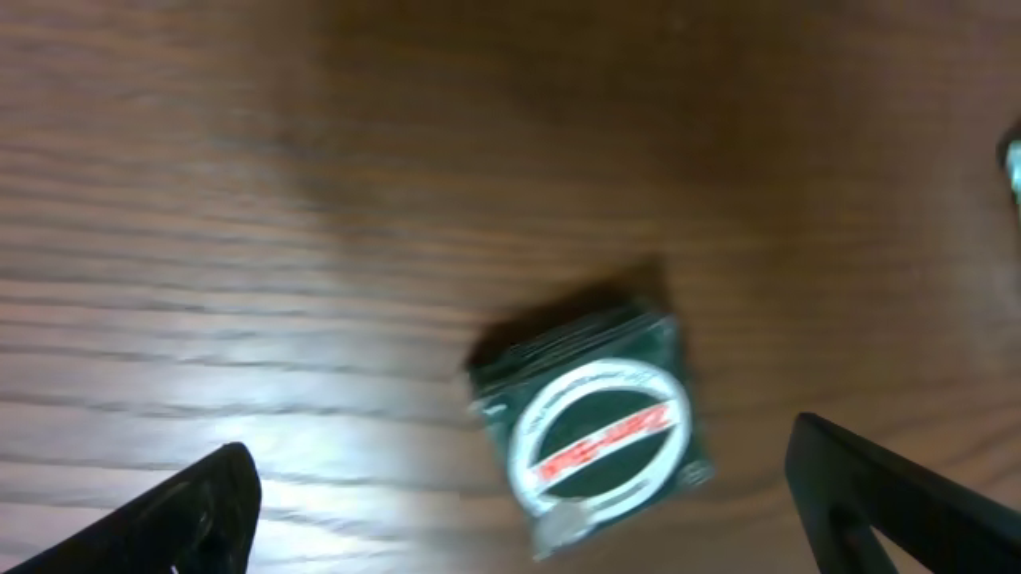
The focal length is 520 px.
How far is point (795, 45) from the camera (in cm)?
16.3
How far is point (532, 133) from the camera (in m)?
0.15
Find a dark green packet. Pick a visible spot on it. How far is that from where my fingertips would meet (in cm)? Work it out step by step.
Where the fingertips would meet: pixel (504, 474), depth ≈ 9.5 cm
Dark green packet: pixel (594, 421), depth ≈ 15.4 cm
Forward = object depth − fingertip depth = 15.4 − 9.5 = 5.9 cm
Right of the fingertips ≈ 2.6 cm
Down from the fingertips ≈ 0.6 cm
Straight-line distance = √(forward² + right² + down²) = √(5.9² + 2.6² + 0.6²) = 6.5 cm
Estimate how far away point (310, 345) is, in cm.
15.3
